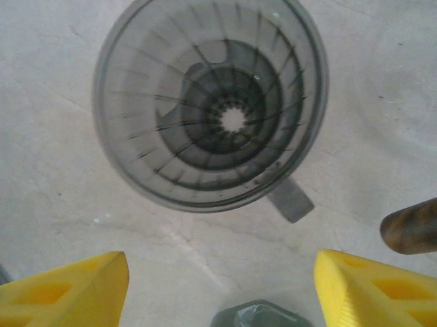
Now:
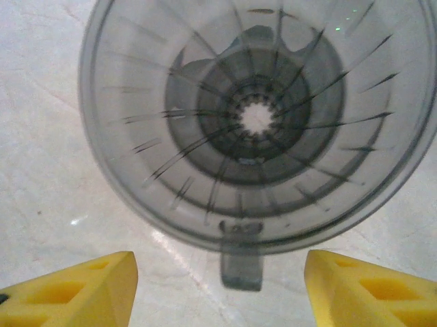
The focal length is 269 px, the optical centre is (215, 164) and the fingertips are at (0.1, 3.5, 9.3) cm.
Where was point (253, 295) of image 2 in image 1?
[231, 246]
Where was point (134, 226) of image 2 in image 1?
[135, 199]
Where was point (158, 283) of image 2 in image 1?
[155, 243]
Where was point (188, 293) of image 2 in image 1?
[180, 249]
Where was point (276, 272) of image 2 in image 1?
[248, 226]
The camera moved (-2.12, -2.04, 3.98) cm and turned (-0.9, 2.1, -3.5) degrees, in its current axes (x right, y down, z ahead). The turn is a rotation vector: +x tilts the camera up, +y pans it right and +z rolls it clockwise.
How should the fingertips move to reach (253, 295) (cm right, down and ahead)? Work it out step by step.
Match in image 1: (231, 246)
Lens distortion: small
With the camera's turn undone = (231, 246) rotated by (0.9, -2.1, 3.5) degrees = (216, 242)
Shift in y = 242 - 295 = -53 px
Pixels from centre = 242 - 164 = 78 px
Depth = (focal length · move down - pixels from centre · move ahead) / shift = (269 · (-2.04) - 78 · 3.98) / (-53) = (-548.76 - 310.44) / (-53) = -859.2 / (-53) = 16.2 cm
Right of the camera = (x - centre x) · depth / focal length = (253 - 215) · 16.2 / 269 = 2.3 cm
Down from the camera = (y - centre y) · depth / focal length = (295 - 164) · 16.2 / 269 = 7.9 cm
Offset = (right, down, depth) - fingertips = (2.3, 7.9, 16.2) - (0.1, 3.5, 9.3) = (2.2, 4.4, 6.9) cm
Between the fingers? no
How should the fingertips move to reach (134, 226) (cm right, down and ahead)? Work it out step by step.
Match in image 1: (135, 199)
Lens distortion: small
With the camera's turn undone = (135, 199) rotated by (0.9, -2.1, 3.5) degrees = (122, 190)
Shift in y = 190 - 226 = -36 px
Pixels from centre = 190 - 164 = 26 px
Depth = (focal length · move down - pixels from centre · move ahead) / shift = (269 · (-2.04) - 26 · 3.98) / (-36) = (-548.76 - 103.48) / (-36) = -652.24 / (-36) = 18.1 cm
Right of the camera = (x - centre x) · depth / focal length = (134 - 215) · 18.1 / 269 = -5.5 cm
Down from the camera = (y - centre y) · depth / focal length = (226 - 164) · 18.1 / 269 = 4.2 cm
Offset = (right, down, depth) - fingertips = (-5.5, 4.2, 18.1) - (0.1, 3.5, 9.3) = (-5.6, 0.7, 8.8) cm
Between the fingers? no
